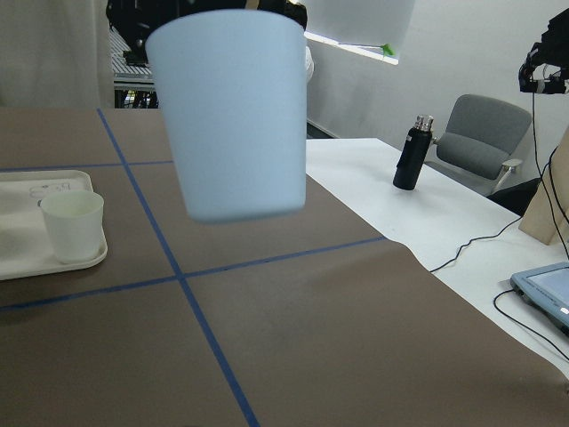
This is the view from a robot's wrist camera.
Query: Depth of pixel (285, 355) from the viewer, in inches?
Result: 19.3 inches
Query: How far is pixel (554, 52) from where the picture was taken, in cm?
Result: 104.8 centimetres
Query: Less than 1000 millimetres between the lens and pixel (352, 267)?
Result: Yes
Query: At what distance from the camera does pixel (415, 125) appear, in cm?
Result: 122.9 centimetres
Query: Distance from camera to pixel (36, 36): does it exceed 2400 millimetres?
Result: No
